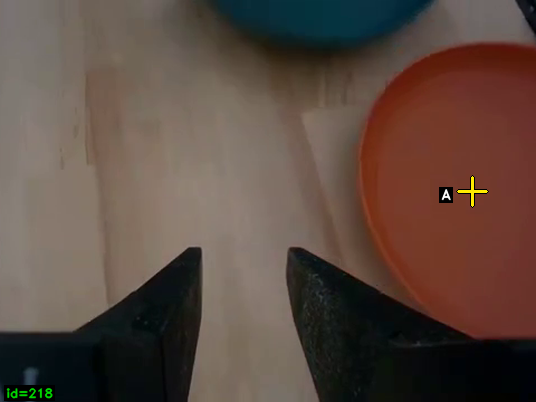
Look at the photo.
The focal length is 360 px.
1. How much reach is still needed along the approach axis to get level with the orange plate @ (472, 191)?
0.124 m
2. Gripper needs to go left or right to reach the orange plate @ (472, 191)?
Right
